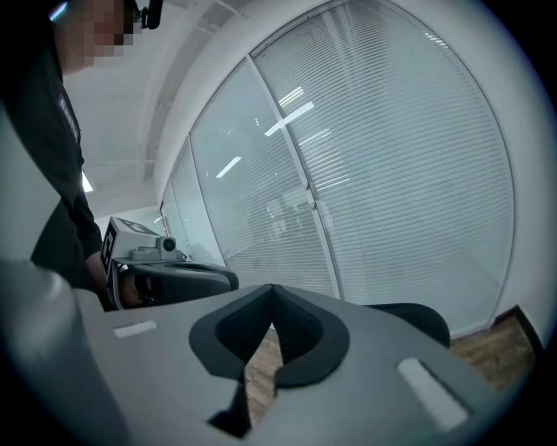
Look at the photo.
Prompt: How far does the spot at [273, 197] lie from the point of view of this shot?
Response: 84.4 cm

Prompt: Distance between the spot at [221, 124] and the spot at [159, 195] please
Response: 273.5 cm

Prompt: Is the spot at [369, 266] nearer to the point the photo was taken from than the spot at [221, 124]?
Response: Yes

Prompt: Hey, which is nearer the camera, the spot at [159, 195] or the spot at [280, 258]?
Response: The spot at [280, 258]

